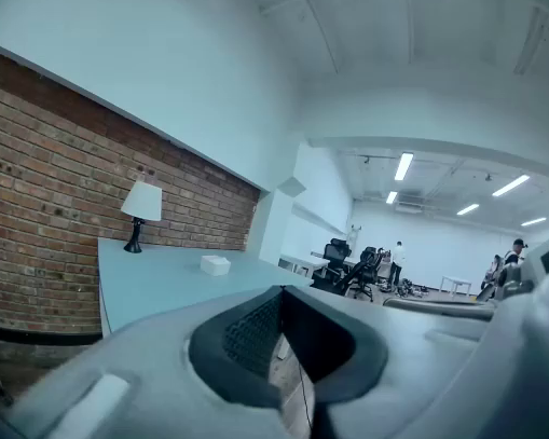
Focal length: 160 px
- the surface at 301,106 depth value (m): 1.8
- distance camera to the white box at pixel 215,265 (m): 0.8
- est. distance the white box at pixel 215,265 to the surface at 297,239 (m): 2.1
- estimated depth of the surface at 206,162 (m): 1.1
